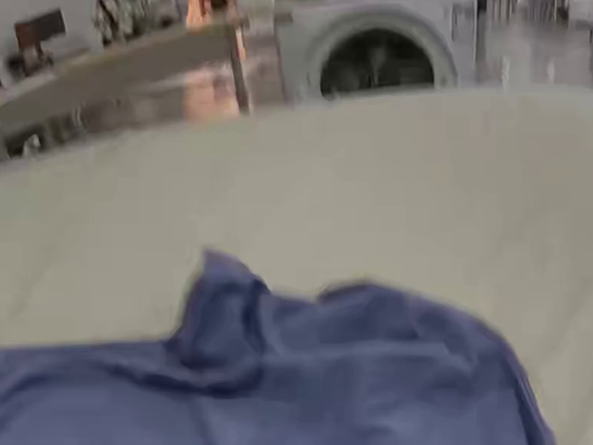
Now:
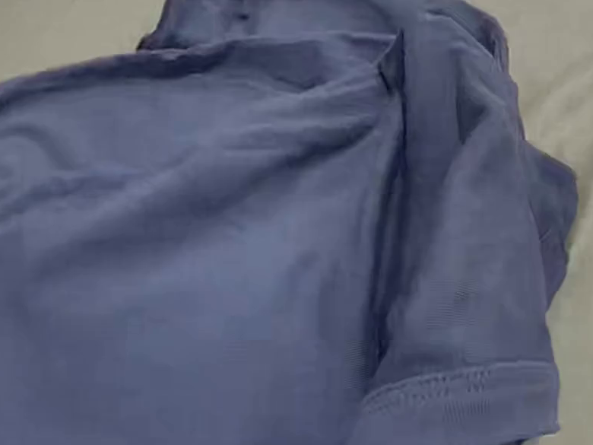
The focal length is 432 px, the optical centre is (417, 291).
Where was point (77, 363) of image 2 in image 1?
out of view
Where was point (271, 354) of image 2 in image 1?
out of view
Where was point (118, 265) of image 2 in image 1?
out of view
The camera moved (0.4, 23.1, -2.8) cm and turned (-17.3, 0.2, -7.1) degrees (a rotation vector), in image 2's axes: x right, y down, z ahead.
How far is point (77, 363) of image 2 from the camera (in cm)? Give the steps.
Match in image 1: out of view, so can't triangulate
Depth ≈ 9.9 cm
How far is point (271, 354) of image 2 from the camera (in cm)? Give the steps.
Match in image 1: out of view, so can't triangulate
Depth ≈ 10.6 cm
